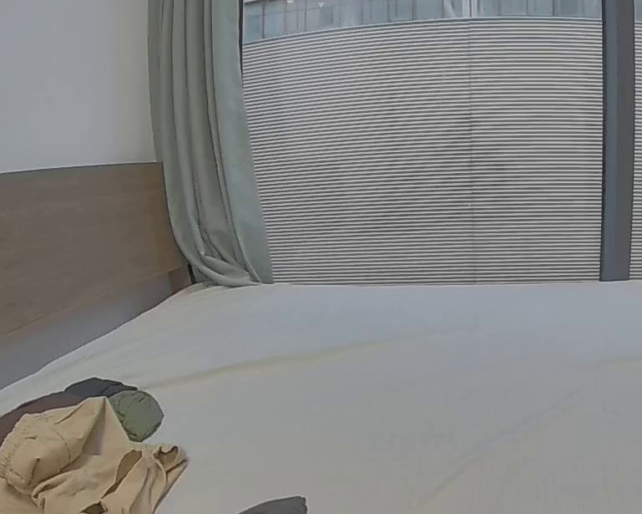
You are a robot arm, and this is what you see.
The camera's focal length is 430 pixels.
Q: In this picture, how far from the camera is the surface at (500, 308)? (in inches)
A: 42.3 in.
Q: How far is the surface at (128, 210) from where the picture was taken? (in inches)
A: 59.8 in.
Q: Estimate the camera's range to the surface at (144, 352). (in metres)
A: 1.125 m.
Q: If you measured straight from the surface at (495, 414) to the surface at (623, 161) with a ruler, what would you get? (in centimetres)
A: 104.0 cm.
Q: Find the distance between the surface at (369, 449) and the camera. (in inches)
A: 23.7 in.
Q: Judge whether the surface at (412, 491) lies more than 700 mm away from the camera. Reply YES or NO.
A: NO.
